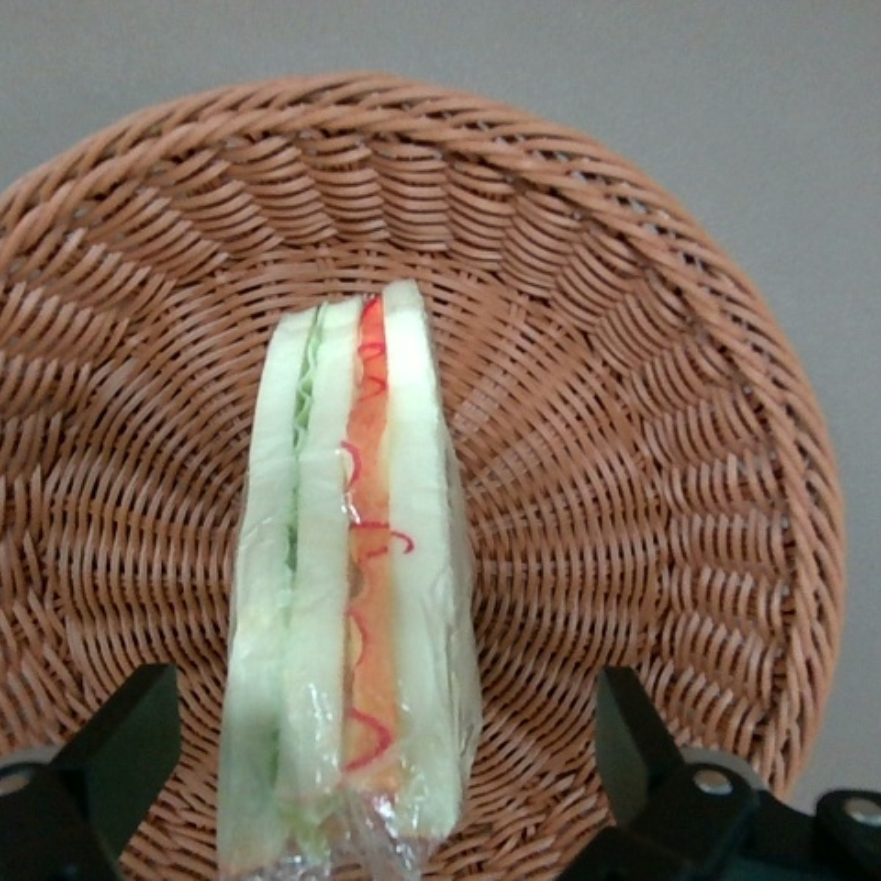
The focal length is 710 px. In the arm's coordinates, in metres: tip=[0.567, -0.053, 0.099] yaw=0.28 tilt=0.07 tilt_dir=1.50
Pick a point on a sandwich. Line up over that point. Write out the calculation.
Sandwich: at (345, 606)
Where the gripper would land: (392, 678)
Error right in the image ≈ -0.009 m
Error up in the image ≈ 0.020 m
Image right, in the arm's axes = (cos(yaw), sin(yaw)) = (cos(0.28), sin(0.28)) = (0.961, 0.276)
Image up, in the arm's axes = (-sin(yaw), cos(yaw)) = (-0.276, 0.961)
Move = error right × image right + error up × image up = -0.009 × (0.961, 0.276) + 0.020 × (-0.276, 0.961) = (-0.014, 0.017) m
Goal = tip + move = (0.567, -0.053) + (-0.014, 0.017) = (0.553, -0.036) m
Length of the move = √((-0.014)² + 0.017²) = 0.022 m
Lined up to begin with (within 0.02 m)? 0.022 ≥ 0.02, so no
